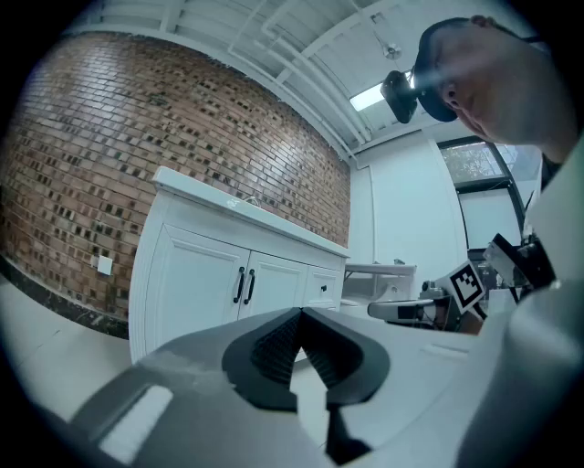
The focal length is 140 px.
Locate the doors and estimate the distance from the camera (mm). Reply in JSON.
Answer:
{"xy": [220, 284], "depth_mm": 395}

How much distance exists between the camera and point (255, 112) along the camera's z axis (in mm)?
990

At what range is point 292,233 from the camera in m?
0.55

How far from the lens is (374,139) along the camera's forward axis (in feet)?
5.37

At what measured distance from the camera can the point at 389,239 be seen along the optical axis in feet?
4.50

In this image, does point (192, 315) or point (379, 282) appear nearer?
point (192, 315)

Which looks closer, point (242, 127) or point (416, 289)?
point (242, 127)

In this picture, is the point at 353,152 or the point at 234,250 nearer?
the point at 234,250

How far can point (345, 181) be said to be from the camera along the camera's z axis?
1849 mm

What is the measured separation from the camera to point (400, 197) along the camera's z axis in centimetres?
136.7

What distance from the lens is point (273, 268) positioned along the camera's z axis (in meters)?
0.52

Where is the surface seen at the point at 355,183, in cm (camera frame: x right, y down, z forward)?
(91.5, -78.7, 188.5)

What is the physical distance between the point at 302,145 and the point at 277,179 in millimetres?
596

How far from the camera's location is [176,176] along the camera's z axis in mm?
292

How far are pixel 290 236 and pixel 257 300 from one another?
27.8 centimetres

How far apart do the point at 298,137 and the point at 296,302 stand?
155.7cm

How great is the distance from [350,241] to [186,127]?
6.592 feet

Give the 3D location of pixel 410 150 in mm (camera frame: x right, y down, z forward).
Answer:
(1533, -1132, 1322)
